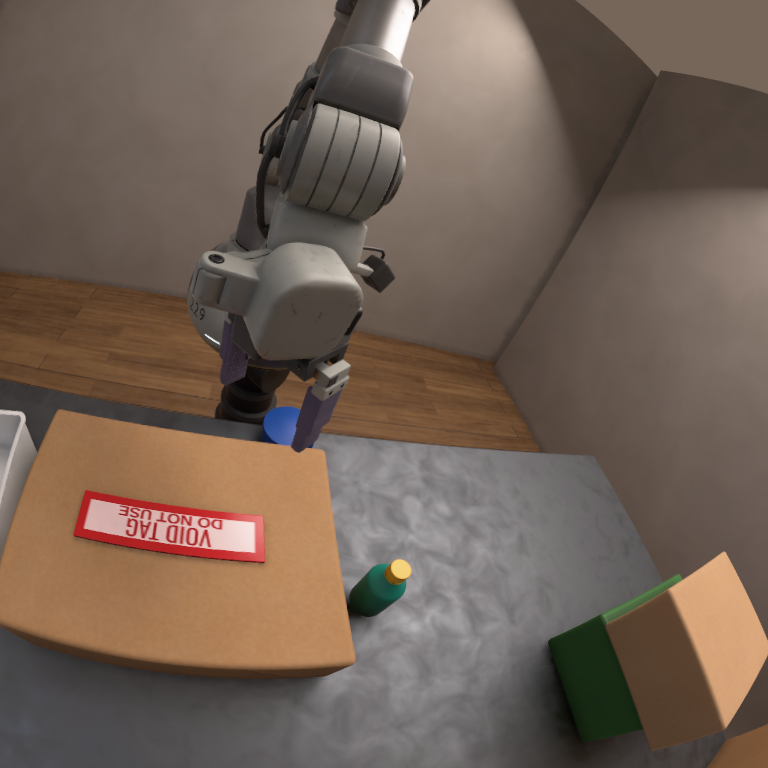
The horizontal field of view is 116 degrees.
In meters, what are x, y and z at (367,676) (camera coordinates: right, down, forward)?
(-0.022, 0.397, 0.409)

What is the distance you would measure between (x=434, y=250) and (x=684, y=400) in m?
1.65

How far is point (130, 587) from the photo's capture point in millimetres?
283

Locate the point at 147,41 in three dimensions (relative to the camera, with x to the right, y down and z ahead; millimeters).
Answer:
(-1160, -1680, 1047)

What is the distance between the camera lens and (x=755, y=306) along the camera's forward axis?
1068 millimetres

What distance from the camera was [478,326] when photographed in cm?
268.7

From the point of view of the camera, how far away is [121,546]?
1.014 feet

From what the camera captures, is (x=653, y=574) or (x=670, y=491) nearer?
(x=653, y=574)

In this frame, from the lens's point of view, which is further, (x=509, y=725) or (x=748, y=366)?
(x=748, y=366)

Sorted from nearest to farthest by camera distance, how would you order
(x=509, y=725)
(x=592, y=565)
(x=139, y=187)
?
(x=509, y=725) → (x=592, y=565) → (x=139, y=187)

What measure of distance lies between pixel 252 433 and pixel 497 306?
229.5 cm

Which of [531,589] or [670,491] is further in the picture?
[670,491]

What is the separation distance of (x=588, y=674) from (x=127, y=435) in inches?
30.42

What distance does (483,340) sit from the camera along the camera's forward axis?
9.144ft

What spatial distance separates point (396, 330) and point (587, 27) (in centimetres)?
243.0

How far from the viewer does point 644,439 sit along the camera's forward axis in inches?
62.42

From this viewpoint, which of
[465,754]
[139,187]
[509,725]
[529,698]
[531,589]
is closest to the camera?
[465,754]

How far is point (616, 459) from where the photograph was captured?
172.6cm

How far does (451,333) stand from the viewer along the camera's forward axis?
2685 mm

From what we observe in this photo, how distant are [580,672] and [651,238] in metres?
2.09

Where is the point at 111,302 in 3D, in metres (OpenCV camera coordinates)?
(-1.591, -0.476, 1.784)

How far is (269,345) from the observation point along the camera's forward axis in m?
0.21

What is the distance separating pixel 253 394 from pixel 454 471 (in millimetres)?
477
